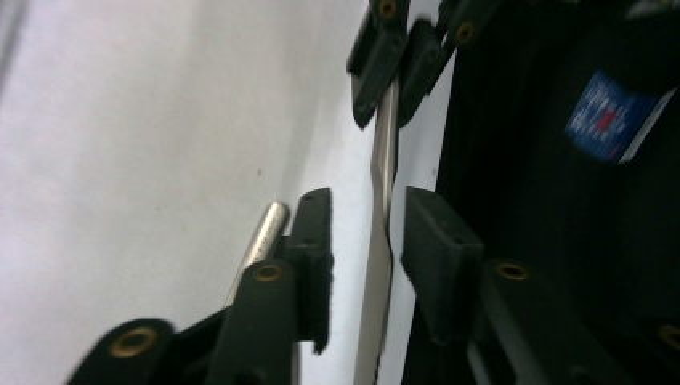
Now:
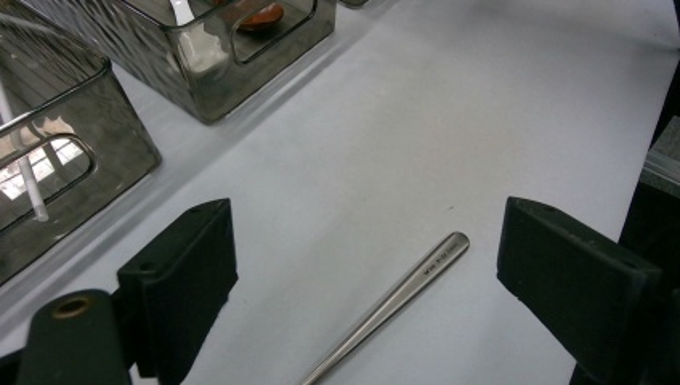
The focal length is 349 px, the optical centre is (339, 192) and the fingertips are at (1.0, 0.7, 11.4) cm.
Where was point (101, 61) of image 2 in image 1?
out of view
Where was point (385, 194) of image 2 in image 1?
[181, 191]
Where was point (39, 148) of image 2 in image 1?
out of view
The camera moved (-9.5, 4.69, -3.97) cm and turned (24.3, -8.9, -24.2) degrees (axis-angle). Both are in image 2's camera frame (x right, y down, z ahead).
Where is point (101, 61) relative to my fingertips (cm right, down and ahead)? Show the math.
Match in image 1: out of view, so can't triangulate
Depth: about 16.9 cm
Right of the camera: about -11.7 cm
Down from the camera: about -6.4 cm
From the fingertips = (right, down, depth) - fingertips = (-11.7, -6.4, 16.9) - (1.0, 0.7, 11.4) = (-12.7, -7.1, 5.5) cm
Between the fingers? no
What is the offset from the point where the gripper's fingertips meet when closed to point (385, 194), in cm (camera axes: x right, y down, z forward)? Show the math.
Match in image 1: (181, 191)
Lens distortion: small
Without the rotation = (181, 191) rotated by (-24.3, 8.9, 24.2) degrees = (218, 283)
Shift in x = 218 - 385 = -167 px
Pixels from centre = 218 - 339 = -121 px
Depth = (focal length * move right - pixels from centre * move ahead) / shift = (349 * (-9.5) - (-121) * (-3.97)) / (-167) = (-3315.5 - 480.37) / (-167) = -3795.87 / (-167) = 22.7 cm
Right of the camera = (x - centre x) * depth / focal length = (385 - 339) * 22.7 / 349 = 3.0 cm
Down from the camera = (y - centre y) * depth / focal length = (194 - 192) * 22.7 / 349 = 0.1 cm
From the fingertips = (right, down, depth) - fingertips = (3.0, 0.1, 22.7) - (1.0, 0.7, 11.4) = (2.0, -0.6, 11.3) cm
Between the fingers? no
